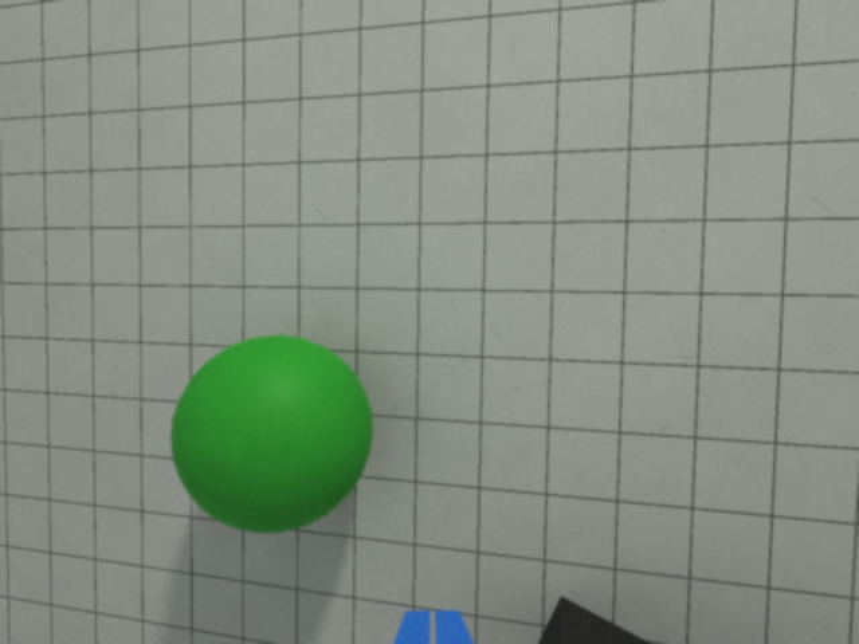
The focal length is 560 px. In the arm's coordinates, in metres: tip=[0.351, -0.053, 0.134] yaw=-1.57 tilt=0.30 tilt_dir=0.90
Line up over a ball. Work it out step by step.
Ball: at (271, 434)
Going straight down, the gripper lands at: (491, 473)
Error right in the image ≈ -0.056 m
Error up in the image ≈ 0.028 m
Image right, in the arm's axes = (cos(yaw), sin(yaw)) = (cos(-1.57), sin(-1.57)) = (0.001, -1.000)
Image up, in the arm's axes = (-sin(yaw), cos(yaw)) = (1.000, 0.001)
Move = error right × image right + error up × image up = -0.056 × (0.001, -1.000) + 0.028 × (1.000, 0.001) = (0.028, 0.056) m
Goal = tip + move = (0.351, -0.053) + (0.028, 0.056) = (0.379, 0.003) m
Length of the move = √(0.028² + 0.056²) = 0.063 m
Lined up already (within 0.02 m)? 0.063 ≥ 0.02, so no
